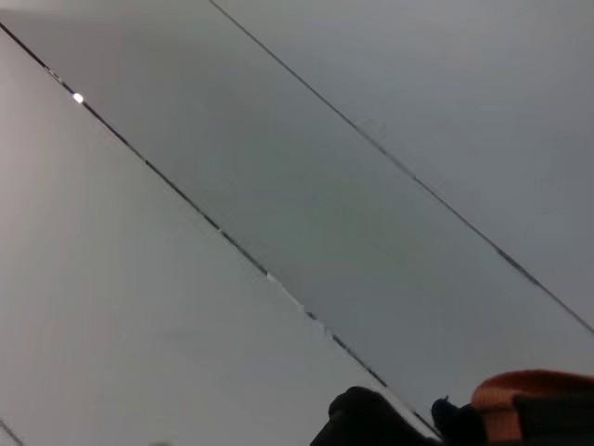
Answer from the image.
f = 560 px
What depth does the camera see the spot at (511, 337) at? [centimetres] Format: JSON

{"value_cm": 61.7}

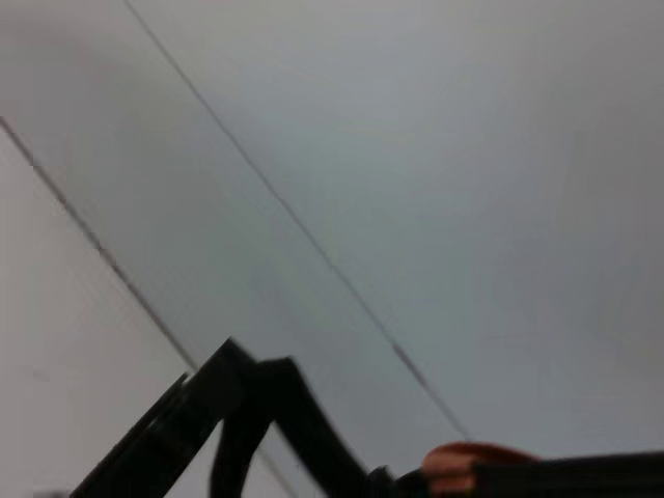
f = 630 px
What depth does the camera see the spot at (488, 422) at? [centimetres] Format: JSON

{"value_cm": 58.0}

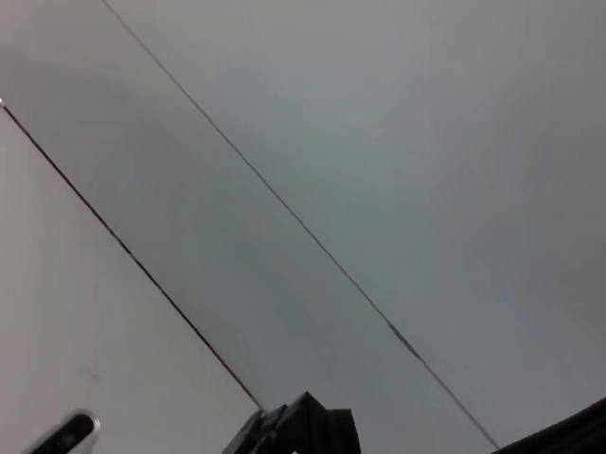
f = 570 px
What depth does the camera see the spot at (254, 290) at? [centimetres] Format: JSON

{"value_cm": 79.8}

